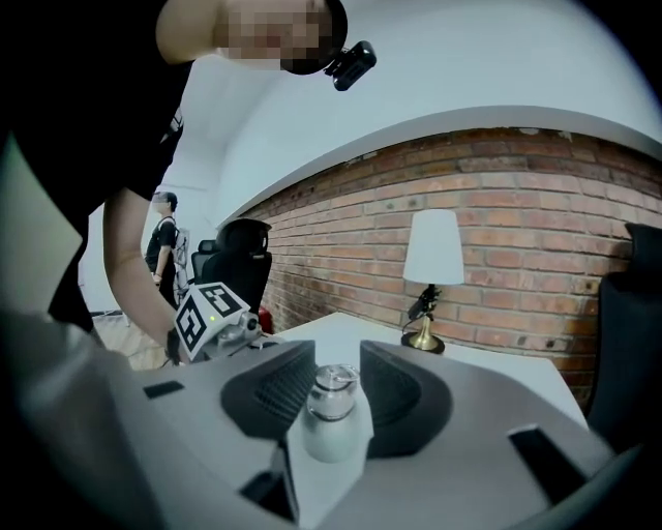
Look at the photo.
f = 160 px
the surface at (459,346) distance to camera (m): 0.38
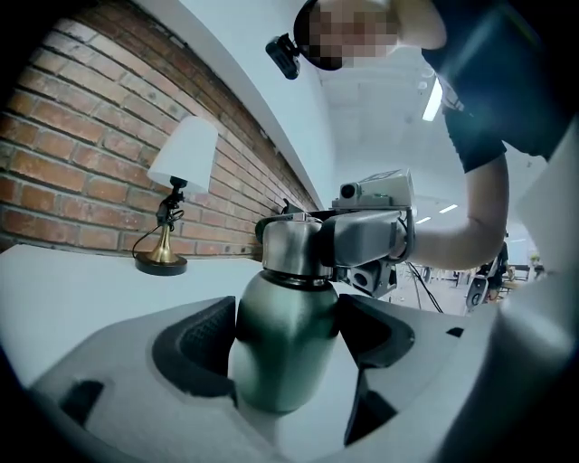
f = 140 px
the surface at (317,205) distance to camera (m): 1.93
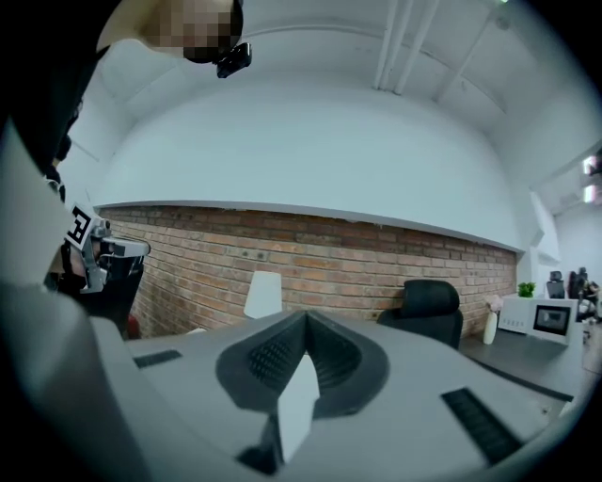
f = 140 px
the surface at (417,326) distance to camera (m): 0.50
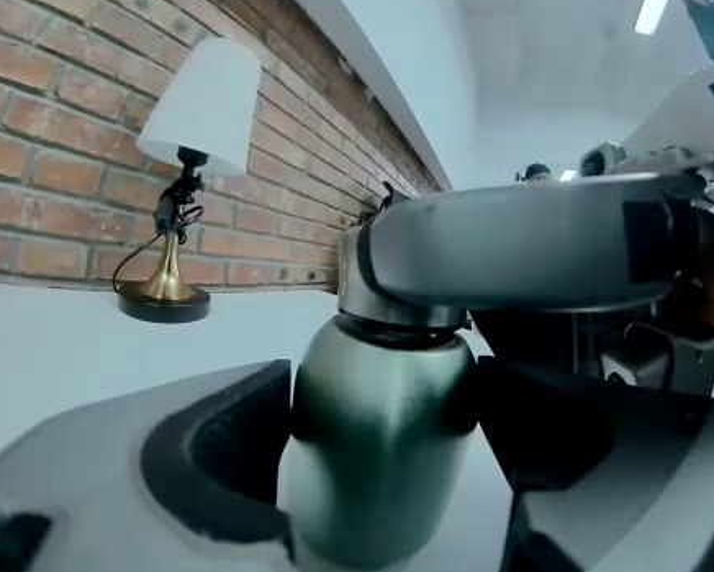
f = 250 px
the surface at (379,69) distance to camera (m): 0.57
